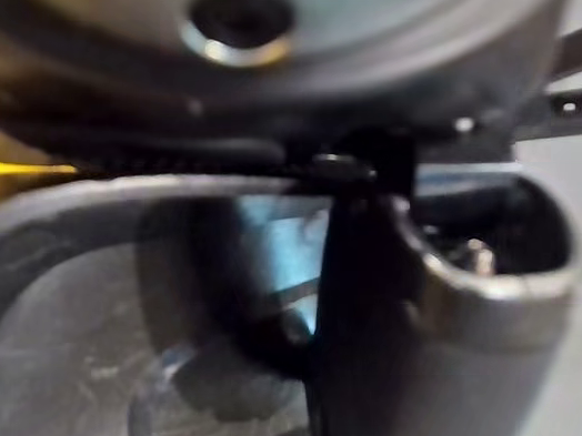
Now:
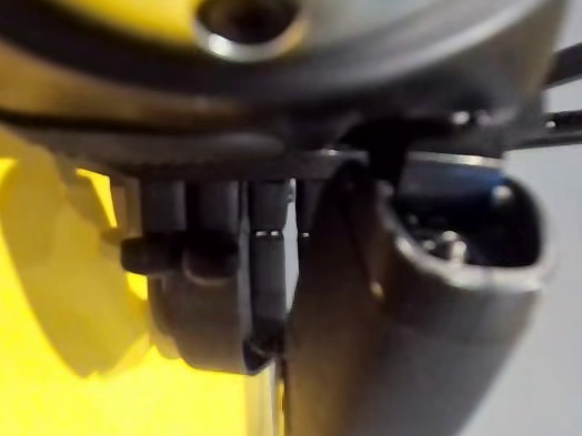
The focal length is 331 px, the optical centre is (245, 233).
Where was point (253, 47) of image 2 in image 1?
moved
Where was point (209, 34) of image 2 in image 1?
moved
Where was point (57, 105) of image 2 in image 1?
on the gripper
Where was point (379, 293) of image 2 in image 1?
on the gripper
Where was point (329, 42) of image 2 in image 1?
moved
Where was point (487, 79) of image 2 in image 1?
on the gripper
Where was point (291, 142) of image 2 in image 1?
on the gripper
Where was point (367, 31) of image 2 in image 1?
moved
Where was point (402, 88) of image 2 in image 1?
on the gripper
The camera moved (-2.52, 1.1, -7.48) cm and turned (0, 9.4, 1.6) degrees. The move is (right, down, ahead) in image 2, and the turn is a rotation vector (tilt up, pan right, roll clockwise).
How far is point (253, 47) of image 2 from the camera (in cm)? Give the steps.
Same point in image 1: it moved, so can't triangulate
Depth ≈ 4.7 cm
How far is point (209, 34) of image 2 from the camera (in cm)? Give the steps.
Same point in image 1: it moved, so can't triangulate
Depth ≈ 4.6 cm
